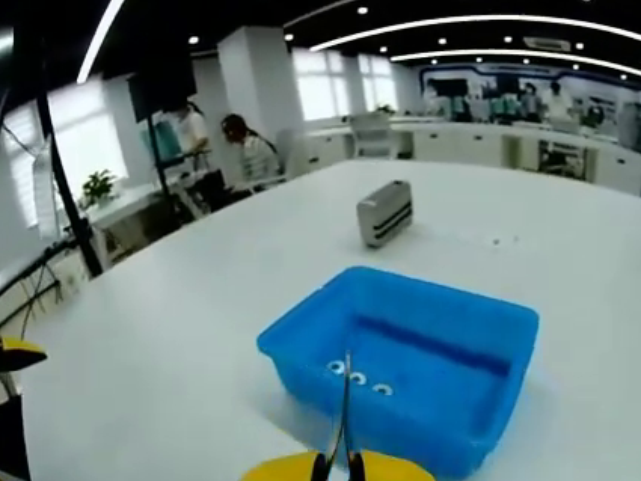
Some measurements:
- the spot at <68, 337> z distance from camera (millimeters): 370
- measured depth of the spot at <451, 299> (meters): 0.22
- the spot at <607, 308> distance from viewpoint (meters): 0.23
